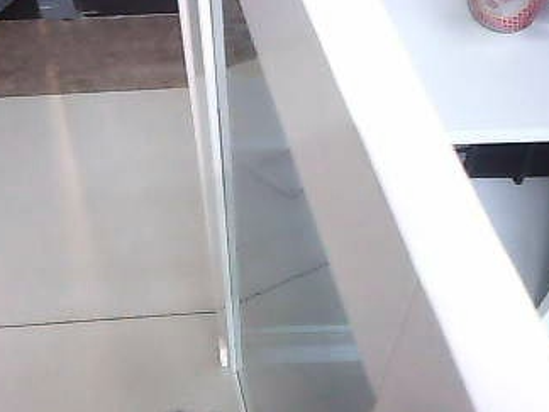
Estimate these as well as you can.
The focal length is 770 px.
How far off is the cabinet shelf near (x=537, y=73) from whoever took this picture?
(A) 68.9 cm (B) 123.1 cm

A

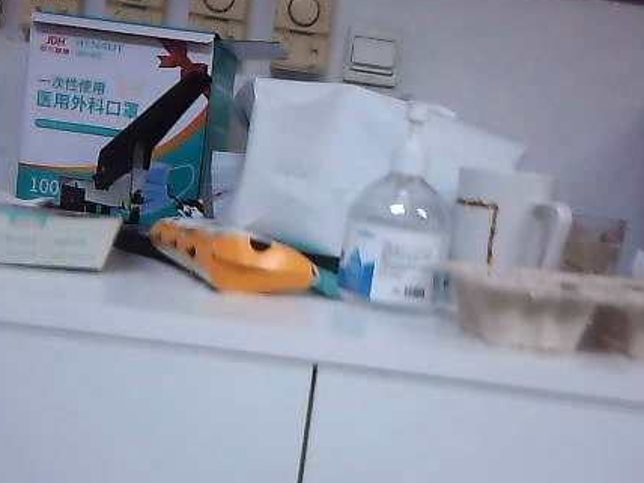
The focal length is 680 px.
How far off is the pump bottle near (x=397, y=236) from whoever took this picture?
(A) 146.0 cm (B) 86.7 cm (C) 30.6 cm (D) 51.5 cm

D

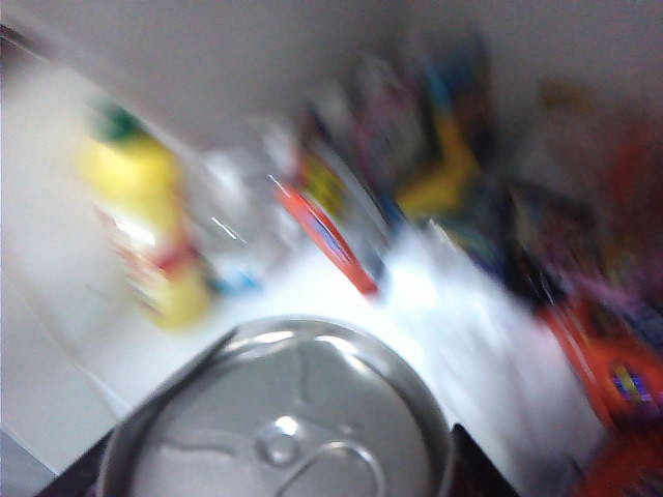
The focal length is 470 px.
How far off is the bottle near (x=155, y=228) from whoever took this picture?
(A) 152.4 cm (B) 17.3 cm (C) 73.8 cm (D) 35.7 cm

D

